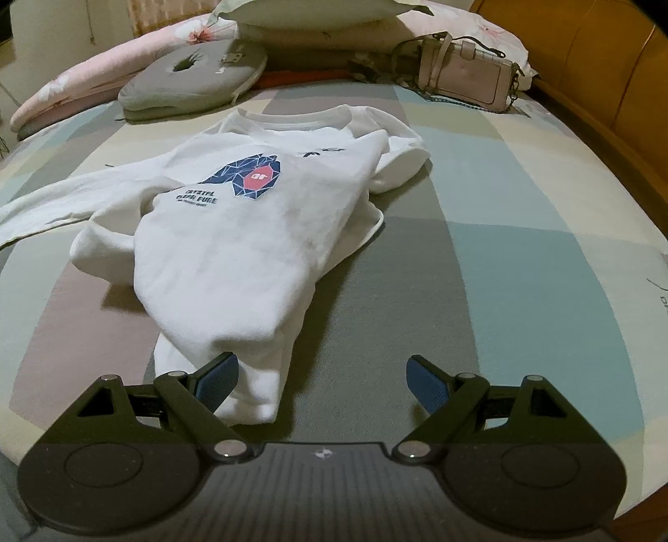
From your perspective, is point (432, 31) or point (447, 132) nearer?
point (447, 132)

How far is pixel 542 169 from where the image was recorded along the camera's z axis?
36.5cm

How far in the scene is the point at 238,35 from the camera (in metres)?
0.557

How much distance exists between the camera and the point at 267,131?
394 mm

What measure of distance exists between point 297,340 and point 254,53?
651 mm

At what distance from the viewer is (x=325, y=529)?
0.038m

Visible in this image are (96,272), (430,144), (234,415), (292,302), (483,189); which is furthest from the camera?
(430,144)

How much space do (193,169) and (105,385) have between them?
1.139 ft

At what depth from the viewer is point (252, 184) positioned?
7.67 inches

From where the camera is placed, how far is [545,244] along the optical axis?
0.263 m

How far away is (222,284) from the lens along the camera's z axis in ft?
0.542

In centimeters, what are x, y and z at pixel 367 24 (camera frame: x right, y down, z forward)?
(10.2, -60.5, 52.3)

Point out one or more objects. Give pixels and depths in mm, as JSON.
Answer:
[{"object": "pale handbag", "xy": [468, 77], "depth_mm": 491}, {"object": "white long-sleeved shirt", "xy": [251, 234], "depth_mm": 182}, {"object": "patchwork bed sheet", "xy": [501, 259], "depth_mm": 252}, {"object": "grey round cushion", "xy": [192, 79], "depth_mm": 462}]

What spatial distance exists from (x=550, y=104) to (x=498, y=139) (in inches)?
18.38

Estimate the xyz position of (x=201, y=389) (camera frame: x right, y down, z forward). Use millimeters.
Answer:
(-39, 33, 91)

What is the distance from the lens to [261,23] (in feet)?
1.579

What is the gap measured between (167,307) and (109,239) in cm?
9.3

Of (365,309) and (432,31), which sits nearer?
(365,309)
